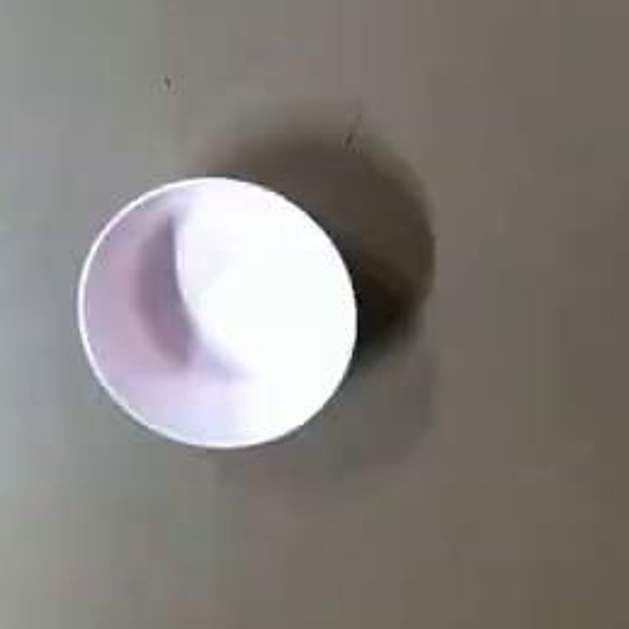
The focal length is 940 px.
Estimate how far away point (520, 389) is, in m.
0.477
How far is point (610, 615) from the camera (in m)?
0.508
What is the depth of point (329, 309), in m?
0.456
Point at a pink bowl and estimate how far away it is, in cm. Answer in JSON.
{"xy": [212, 292], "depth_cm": 46.8}
